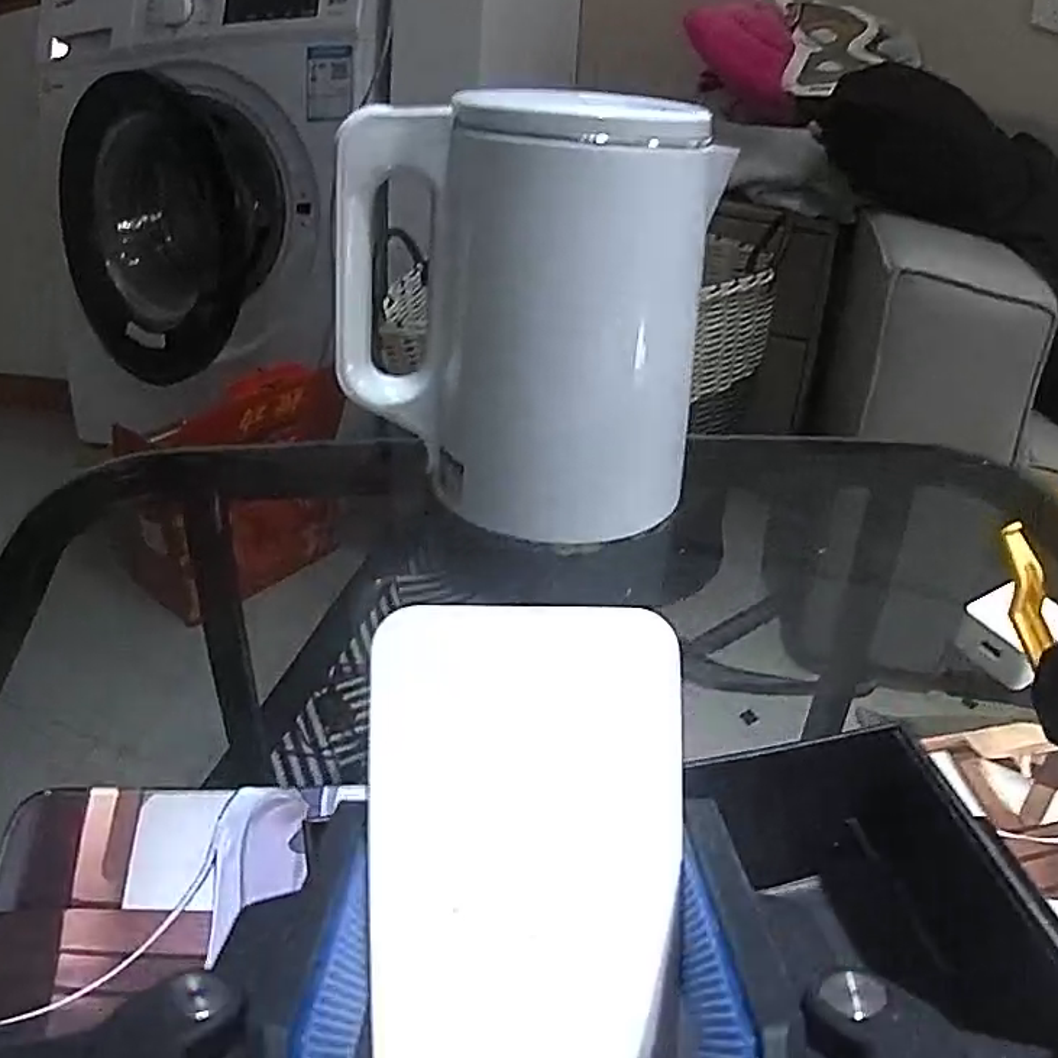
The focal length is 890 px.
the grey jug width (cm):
18.9
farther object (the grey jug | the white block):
grey jug
